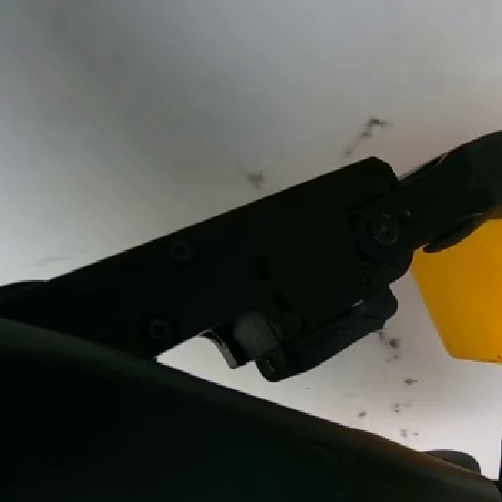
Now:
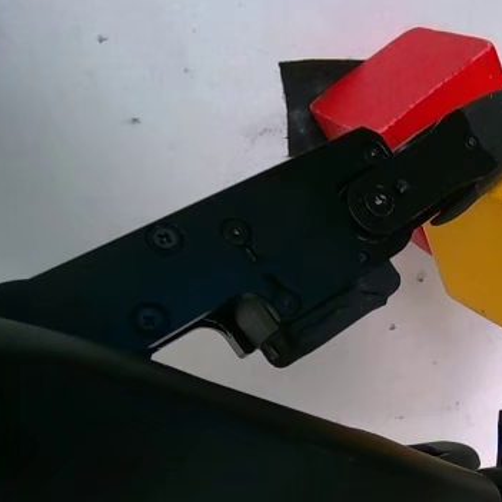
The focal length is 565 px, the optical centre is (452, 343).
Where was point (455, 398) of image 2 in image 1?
out of view
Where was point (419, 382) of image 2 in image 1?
out of view
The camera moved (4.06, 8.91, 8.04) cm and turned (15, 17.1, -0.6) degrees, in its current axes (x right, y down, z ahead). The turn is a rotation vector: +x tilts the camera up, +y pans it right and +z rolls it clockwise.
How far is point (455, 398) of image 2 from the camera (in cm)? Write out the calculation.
Match in image 1: out of view, so can't triangulate
Depth by eye ≈ 30.9 cm
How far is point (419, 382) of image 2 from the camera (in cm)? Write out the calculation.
Match in image 1: out of view, so can't triangulate
Depth by eye ≈ 28.7 cm
